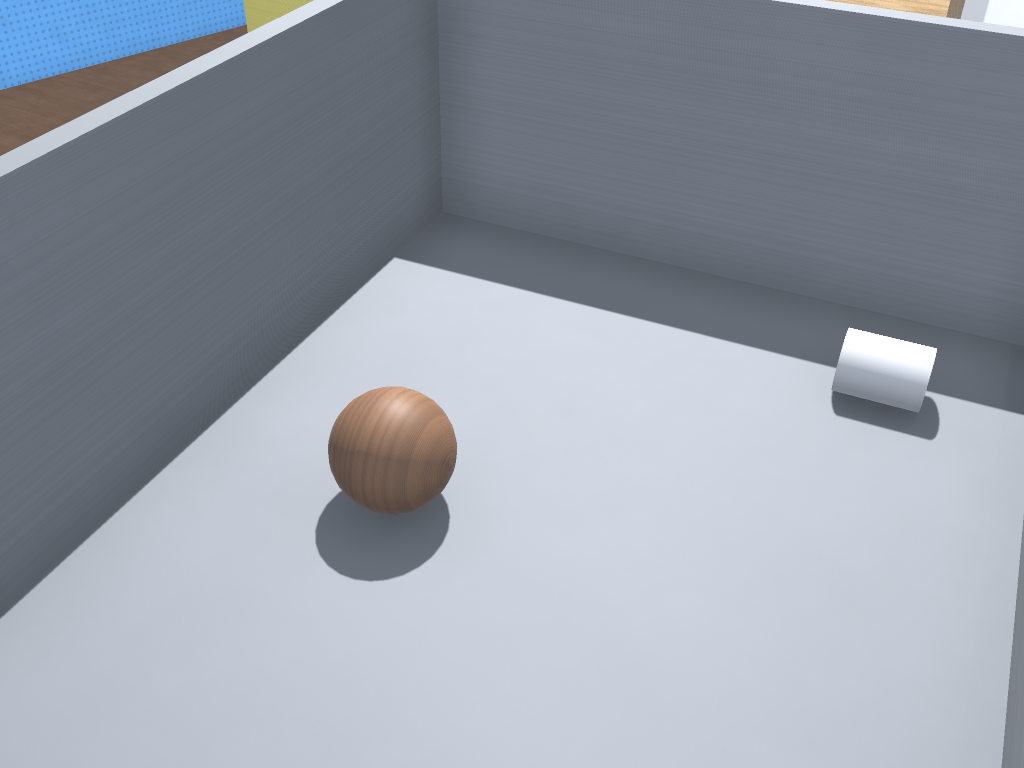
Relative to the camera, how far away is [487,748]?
38.1 cm

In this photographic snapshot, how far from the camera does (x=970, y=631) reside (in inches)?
16.87

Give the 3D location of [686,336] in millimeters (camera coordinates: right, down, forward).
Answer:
(98, -27, 596)

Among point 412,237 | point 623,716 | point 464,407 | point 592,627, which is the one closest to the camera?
point 623,716

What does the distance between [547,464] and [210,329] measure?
174 mm

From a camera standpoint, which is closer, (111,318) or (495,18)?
(111,318)

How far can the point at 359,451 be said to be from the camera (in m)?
0.443

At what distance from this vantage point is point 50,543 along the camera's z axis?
17.42 inches

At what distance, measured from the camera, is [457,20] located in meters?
0.630

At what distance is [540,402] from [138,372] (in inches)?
7.73

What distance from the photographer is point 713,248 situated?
2.106 ft

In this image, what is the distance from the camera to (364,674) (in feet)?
1.333

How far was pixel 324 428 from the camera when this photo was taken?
525mm

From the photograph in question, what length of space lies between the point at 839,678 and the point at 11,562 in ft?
1.083

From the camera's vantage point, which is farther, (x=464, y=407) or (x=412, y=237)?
(x=412, y=237)

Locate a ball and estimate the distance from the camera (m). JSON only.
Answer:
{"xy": [392, 450], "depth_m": 0.441}

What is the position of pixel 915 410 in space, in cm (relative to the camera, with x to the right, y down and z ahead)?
(20.4, 1.3, 53.5)

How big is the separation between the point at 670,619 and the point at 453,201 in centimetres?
36.4
